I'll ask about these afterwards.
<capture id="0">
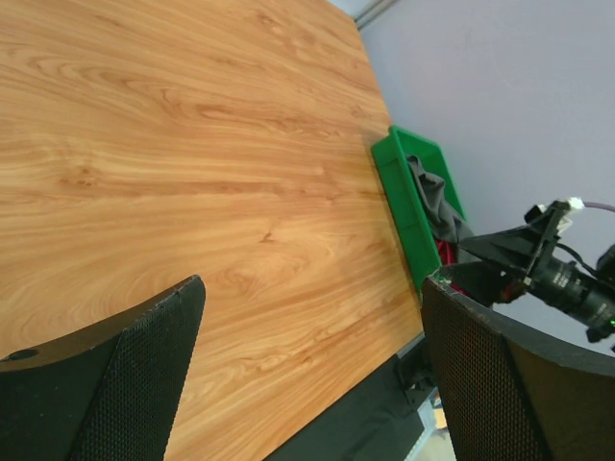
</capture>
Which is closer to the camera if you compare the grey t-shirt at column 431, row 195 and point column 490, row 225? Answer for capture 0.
grey t-shirt at column 431, row 195
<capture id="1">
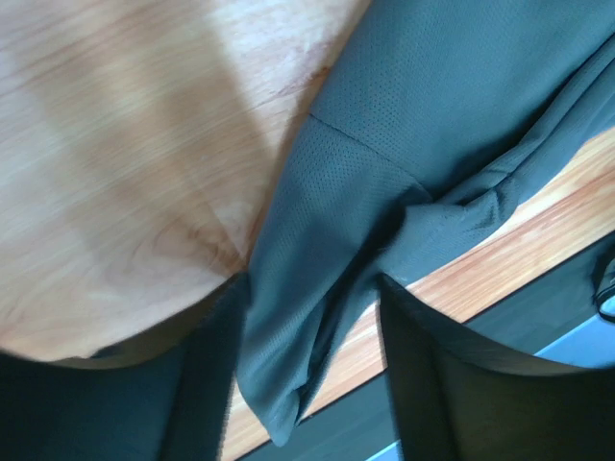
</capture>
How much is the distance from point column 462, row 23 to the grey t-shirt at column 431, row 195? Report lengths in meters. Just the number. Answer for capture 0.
0.436
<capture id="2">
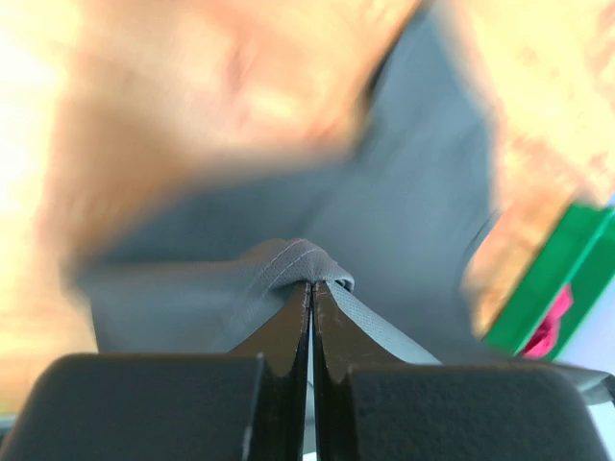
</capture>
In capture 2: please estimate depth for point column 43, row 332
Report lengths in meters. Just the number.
0.253
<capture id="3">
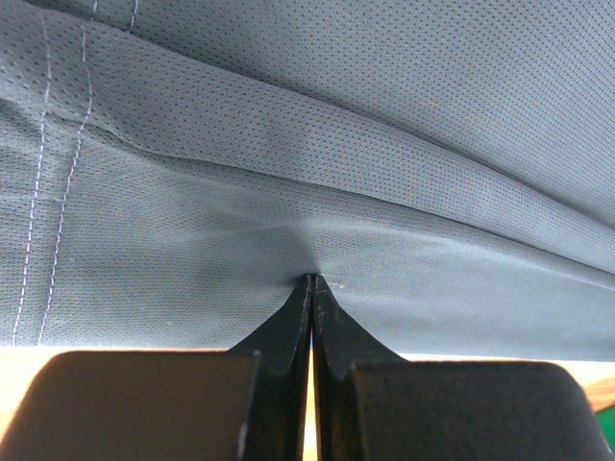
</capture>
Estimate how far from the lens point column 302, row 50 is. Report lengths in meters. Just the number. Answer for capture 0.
0.646
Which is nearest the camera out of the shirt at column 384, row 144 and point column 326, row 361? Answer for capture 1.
shirt at column 384, row 144
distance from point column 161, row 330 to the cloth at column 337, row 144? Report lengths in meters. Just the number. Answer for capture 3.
0.092
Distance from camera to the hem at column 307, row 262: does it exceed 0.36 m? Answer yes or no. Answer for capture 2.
No.
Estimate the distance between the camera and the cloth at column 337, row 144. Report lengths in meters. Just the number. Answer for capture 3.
0.100
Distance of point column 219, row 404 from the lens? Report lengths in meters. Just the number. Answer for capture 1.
0.107
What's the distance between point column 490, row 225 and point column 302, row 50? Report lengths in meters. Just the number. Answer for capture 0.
0.540
